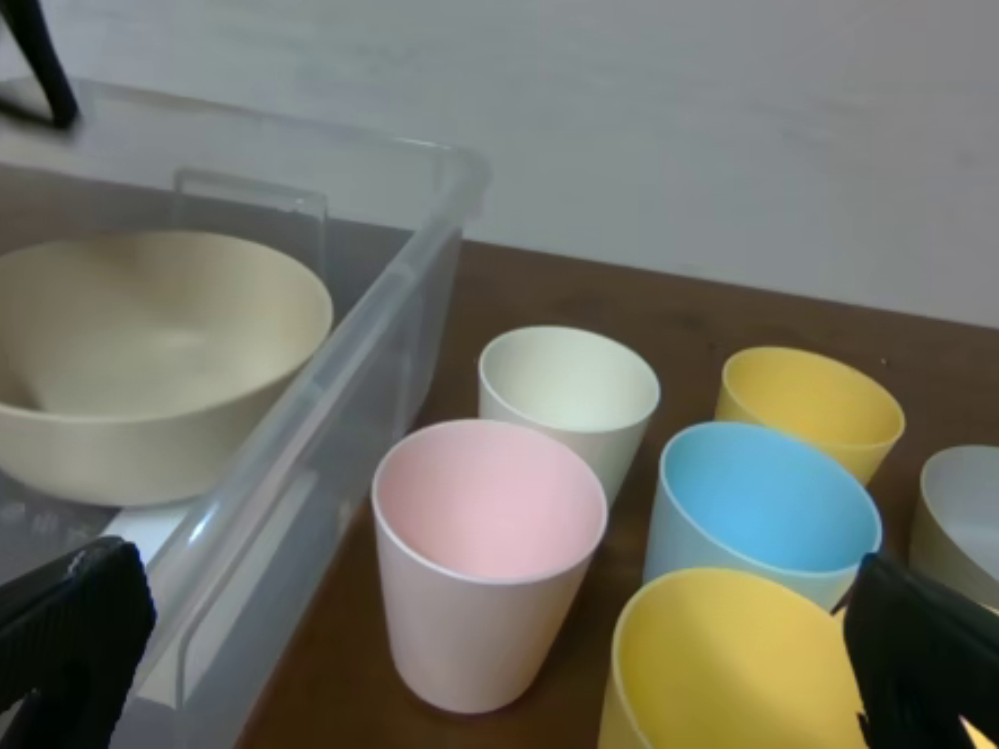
If someone looks at this photo as it is, which side, left or right, should they search for the yellow cup at <792, 391>?
=> Right.
If this image loads line by line from the top down, which of the pink cup at <490, 510> or the yellow cup at <792, 391> appears on screen first?
=> The yellow cup.
If the picture were mirrored top-to-bottom, would the yellow cup at <792, 391> then sit nearer the bottom edge than the pink cup at <490, 510>?
=> Yes.
Compared with the yellow cup at <792, 391>, which side edge of the frame is the pink cup at <490, 510> farther from, right or left?
=> Right.
To set a sponge in the opposite half of the image from the white bowl at <116, 346>, should the robot put it in the right or left half?
=> Right.
